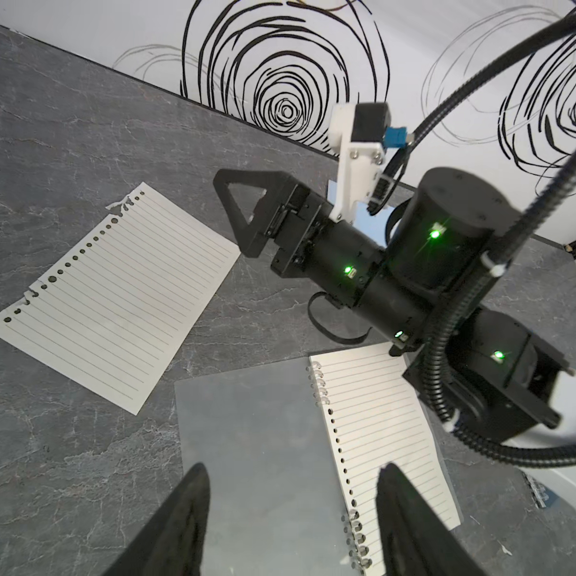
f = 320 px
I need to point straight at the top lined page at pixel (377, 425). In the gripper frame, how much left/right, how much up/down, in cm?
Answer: Right 9.7 centimeters, then down 21.9 centimeters
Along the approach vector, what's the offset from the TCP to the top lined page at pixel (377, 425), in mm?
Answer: 213 millimeters
